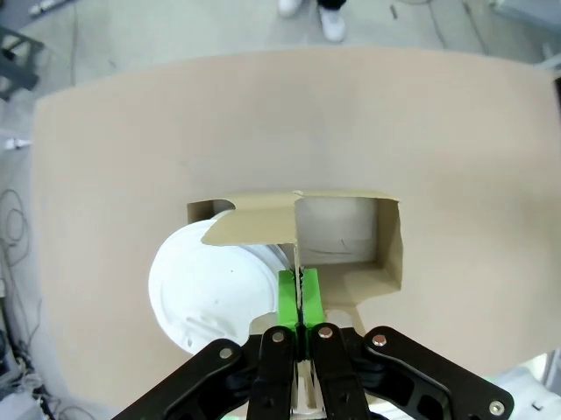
distance the surface at <529, 344> to the surface at <120, 287> - 778 mm
range to the surface at <70, 371> - 475 mm
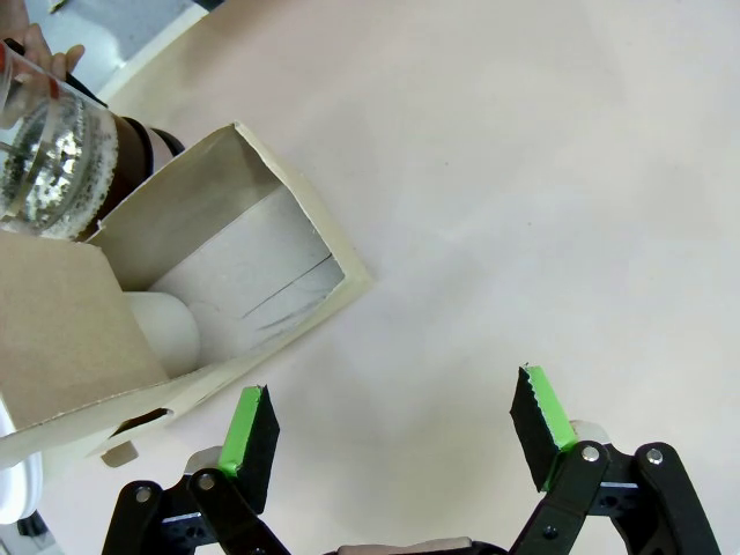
distance the surface at <713, 142> to the brown cardboard carrier at <221, 272> - 354 mm
range to the brown cardboard carrier at <221, 272> - 257 mm
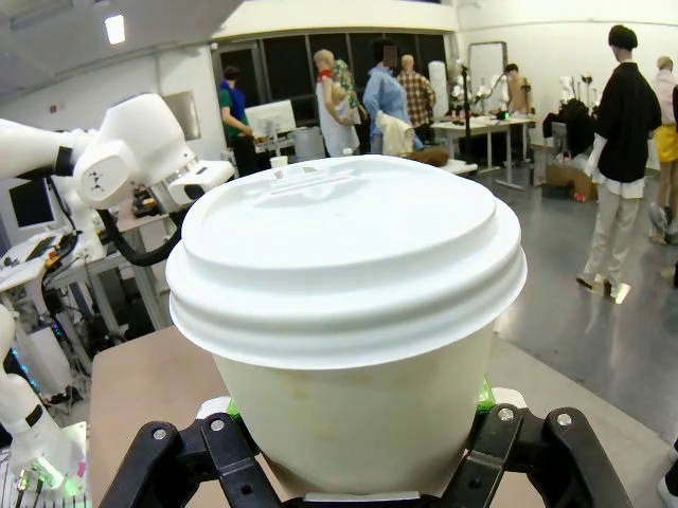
distance the surface at <58, 71> to the surface at <107, 485> - 6049 mm
range to the surface at <58, 71> - 4057 mm
